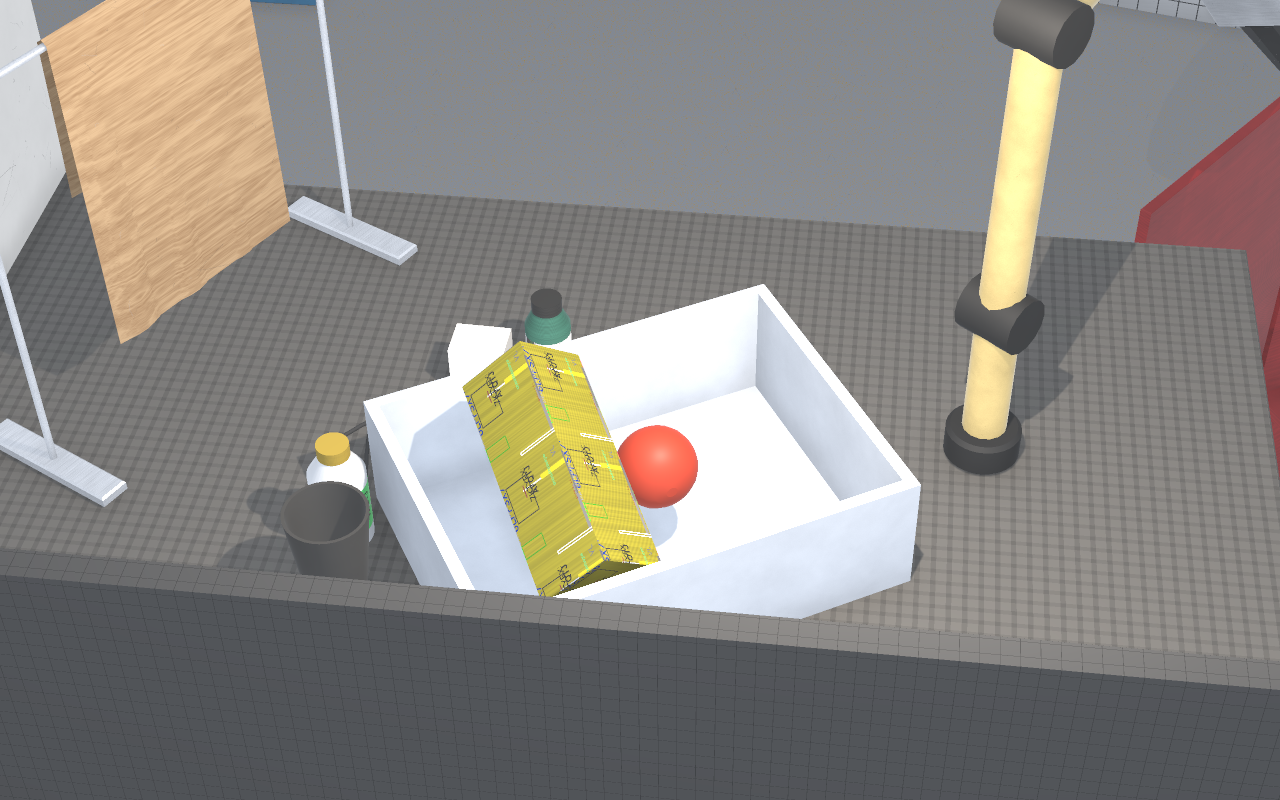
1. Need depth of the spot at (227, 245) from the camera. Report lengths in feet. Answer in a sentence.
The z-distance from the camera to the spot at (227, 245) is 7 ft.
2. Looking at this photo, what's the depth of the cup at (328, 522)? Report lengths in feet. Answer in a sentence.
From the lens, the cup at (328, 522) is about 6 ft away.
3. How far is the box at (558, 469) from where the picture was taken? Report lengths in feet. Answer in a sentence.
From the viewpoint of this photo, the box at (558, 469) is 6 ft away.
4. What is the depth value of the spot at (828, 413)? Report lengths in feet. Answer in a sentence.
Looking through the camera, the spot at (828, 413) is about 6 ft away.
